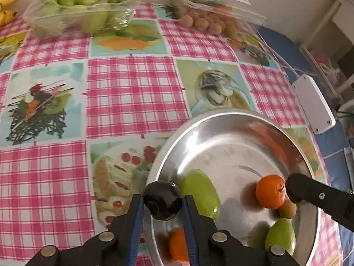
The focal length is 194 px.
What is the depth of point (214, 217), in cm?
16.2
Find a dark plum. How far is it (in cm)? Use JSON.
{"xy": [162, 201], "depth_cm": 11.7}
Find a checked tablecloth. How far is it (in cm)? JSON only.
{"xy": [125, 90], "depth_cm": 22.8}
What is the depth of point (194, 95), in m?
0.247
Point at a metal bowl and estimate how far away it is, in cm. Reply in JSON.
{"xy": [220, 128], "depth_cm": 21.4}
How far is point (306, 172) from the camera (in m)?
0.206
